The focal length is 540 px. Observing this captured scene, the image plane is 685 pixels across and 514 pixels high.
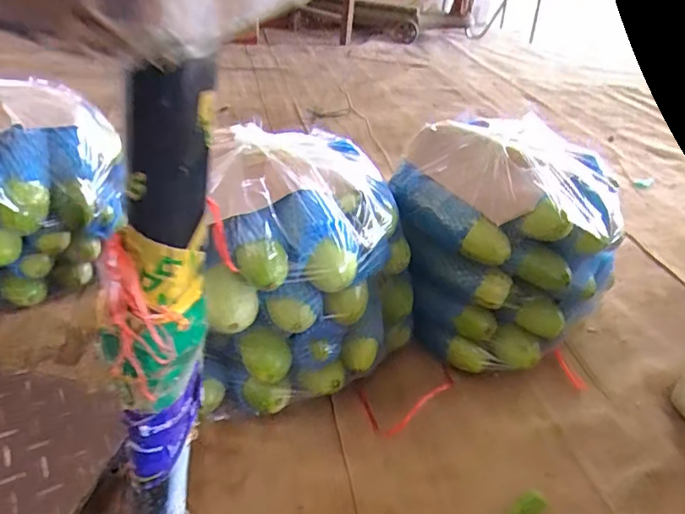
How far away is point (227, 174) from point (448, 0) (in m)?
2.222

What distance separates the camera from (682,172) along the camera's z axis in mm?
1498

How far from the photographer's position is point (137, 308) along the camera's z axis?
287 mm

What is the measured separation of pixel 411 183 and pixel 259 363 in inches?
12.52

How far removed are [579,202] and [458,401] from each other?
310 millimetres

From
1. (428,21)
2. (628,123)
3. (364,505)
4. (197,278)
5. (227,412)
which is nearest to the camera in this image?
(197,278)

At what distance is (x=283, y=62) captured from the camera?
219.3 centimetres

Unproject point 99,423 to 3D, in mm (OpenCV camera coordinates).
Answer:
(-256, 175, 572)

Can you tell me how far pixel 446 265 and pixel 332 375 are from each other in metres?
0.210

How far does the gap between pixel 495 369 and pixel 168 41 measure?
726mm

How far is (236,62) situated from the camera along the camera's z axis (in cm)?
192.7

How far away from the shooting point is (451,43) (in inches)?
95.20

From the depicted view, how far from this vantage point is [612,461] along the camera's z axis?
686 millimetres

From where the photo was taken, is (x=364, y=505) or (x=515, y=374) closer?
(x=364, y=505)

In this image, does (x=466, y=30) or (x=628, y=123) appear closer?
(x=628, y=123)

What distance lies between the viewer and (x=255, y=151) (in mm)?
667

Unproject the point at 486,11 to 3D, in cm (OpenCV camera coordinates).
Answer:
(69.8, -118.9, 262.9)

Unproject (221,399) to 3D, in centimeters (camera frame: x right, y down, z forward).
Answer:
(-15.5, 18.2, 69.3)

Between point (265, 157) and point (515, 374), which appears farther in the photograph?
point (515, 374)

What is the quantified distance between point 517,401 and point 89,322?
64.9 centimetres

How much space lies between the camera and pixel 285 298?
611mm

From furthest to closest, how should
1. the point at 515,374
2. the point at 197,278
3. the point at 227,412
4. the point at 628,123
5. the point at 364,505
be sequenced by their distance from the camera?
1. the point at 628,123
2. the point at 515,374
3. the point at 227,412
4. the point at 364,505
5. the point at 197,278

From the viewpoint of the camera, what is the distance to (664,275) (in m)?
1.062
